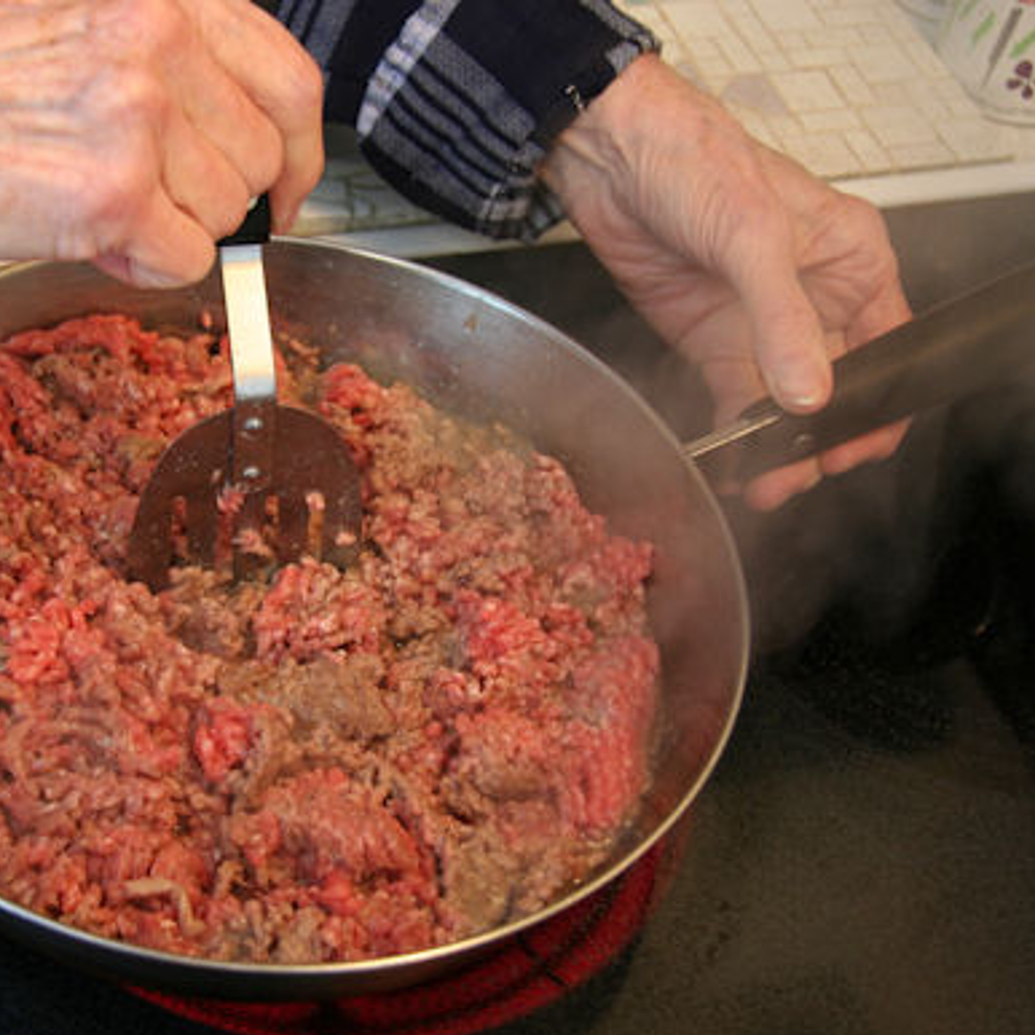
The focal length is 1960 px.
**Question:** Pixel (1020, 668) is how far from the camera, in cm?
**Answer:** 62.9cm.

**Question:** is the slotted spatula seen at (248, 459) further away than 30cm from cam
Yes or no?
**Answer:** Yes.

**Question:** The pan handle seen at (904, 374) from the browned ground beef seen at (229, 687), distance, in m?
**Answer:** 0.222m.

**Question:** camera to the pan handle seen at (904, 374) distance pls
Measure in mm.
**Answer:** 584mm.

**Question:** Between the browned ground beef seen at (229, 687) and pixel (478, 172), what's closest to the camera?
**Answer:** The browned ground beef seen at (229, 687).

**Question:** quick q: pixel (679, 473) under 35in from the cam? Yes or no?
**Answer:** Yes.

